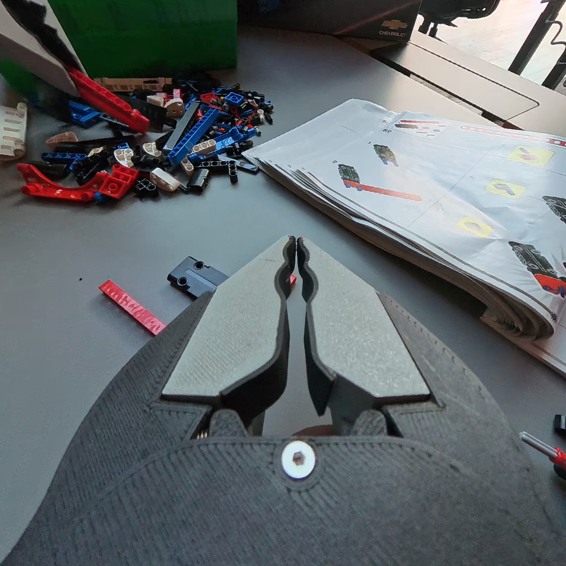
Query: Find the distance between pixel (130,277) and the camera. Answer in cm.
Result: Its depth is about 20.3 cm.
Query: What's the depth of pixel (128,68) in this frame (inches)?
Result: 13.4 in or so.
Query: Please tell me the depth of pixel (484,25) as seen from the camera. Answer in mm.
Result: About 2580 mm.
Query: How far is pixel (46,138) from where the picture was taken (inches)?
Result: 11.2 in from the camera.
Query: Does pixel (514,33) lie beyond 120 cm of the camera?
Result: yes
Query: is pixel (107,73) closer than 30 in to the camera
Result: yes
